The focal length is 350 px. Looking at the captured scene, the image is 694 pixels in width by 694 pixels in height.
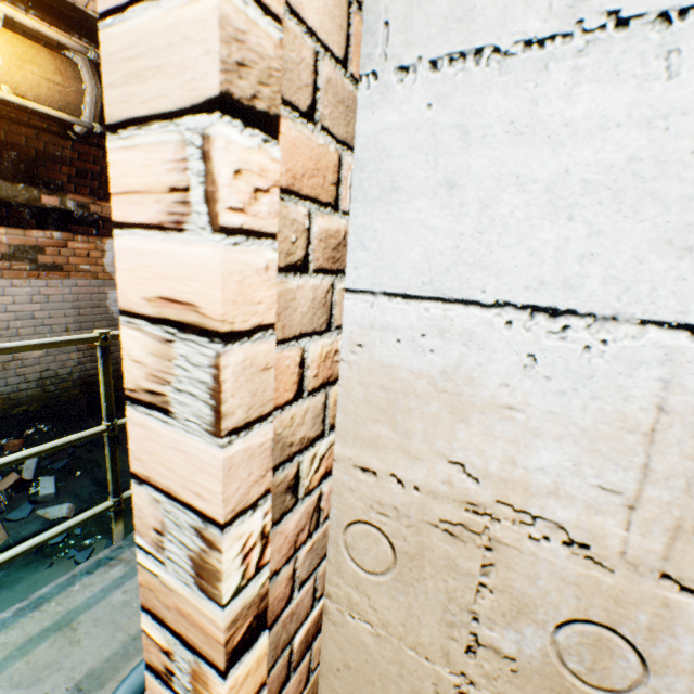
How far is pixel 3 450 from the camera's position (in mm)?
3803

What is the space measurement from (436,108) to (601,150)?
0.22m

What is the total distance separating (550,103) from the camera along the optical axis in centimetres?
44

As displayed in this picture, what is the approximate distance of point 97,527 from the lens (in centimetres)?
335

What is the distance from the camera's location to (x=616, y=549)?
482 mm

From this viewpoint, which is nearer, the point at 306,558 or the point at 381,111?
the point at 381,111

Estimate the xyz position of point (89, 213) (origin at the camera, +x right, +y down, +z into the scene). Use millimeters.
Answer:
(-3148, -1637, 4242)

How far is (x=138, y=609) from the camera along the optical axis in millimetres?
1648

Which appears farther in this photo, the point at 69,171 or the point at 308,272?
the point at 69,171

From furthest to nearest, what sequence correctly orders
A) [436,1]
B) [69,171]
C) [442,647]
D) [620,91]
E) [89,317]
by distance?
[89,317], [69,171], [442,647], [436,1], [620,91]

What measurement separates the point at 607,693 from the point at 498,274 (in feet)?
2.11

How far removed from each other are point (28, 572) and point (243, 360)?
402cm

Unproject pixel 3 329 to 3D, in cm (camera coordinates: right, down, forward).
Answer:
(-379, -20, 383)

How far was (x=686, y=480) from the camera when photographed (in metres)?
0.43

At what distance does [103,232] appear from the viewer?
4.48 meters

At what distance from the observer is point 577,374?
1.55ft

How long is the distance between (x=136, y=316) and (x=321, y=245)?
27 centimetres

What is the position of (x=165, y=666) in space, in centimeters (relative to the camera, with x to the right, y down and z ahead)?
(-27, 48, 52)

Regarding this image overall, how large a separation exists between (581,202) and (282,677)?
0.93 meters

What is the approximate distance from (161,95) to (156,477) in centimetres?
43

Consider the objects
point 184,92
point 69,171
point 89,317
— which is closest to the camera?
point 184,92

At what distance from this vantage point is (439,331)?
1.81 ft

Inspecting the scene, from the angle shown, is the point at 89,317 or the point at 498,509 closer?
the point at 498,509
